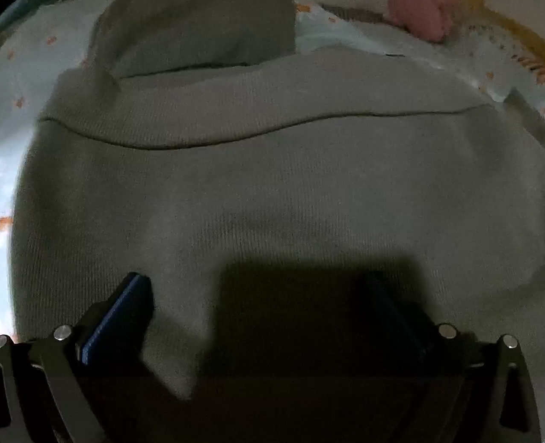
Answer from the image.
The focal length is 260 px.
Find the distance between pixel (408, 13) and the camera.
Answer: 57.4cm
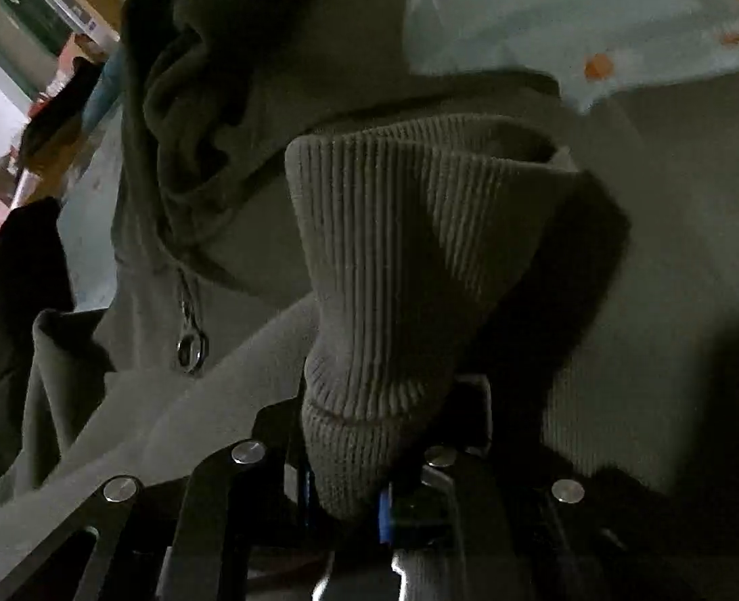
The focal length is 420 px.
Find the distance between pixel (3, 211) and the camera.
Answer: 118.9cm
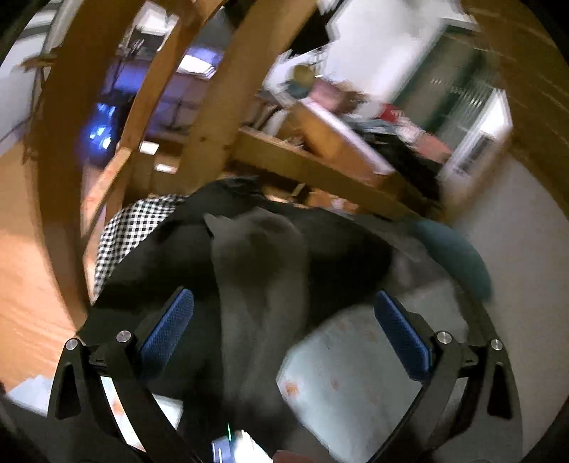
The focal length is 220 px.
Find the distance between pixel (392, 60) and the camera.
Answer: 129.6cm
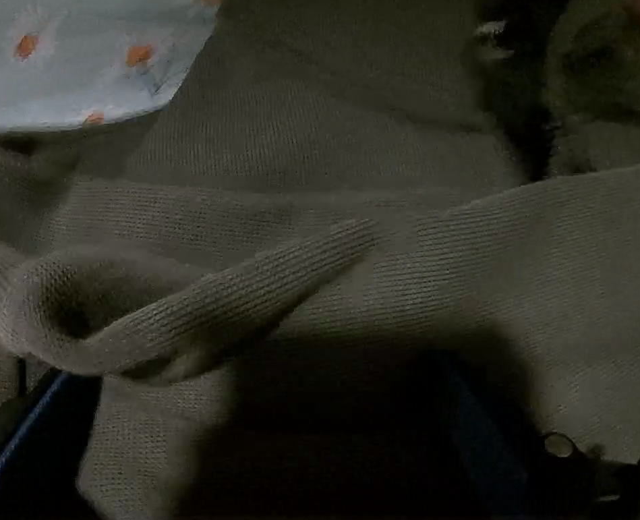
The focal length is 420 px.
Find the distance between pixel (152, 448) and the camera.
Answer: 9.6cm
